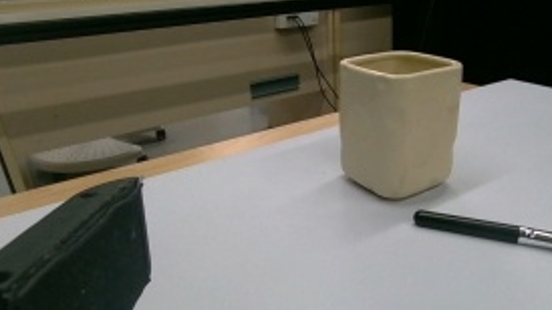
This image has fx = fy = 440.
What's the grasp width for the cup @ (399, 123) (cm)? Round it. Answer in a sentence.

From the image, the width of the cup @ (399, 123) is estimated at 10 cm.

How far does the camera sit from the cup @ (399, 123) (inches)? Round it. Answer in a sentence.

The distance from the camera to the cup @ (399, 123) is 13 in.

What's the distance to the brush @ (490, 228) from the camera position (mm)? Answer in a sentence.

The brush @ (490, 228) appears at a camera distance of 311 mm.

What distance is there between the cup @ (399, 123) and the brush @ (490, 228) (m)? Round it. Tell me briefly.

Straight-line distance, the cup @ (399, 123) to the brush @ (490, 228): 0.10 m.

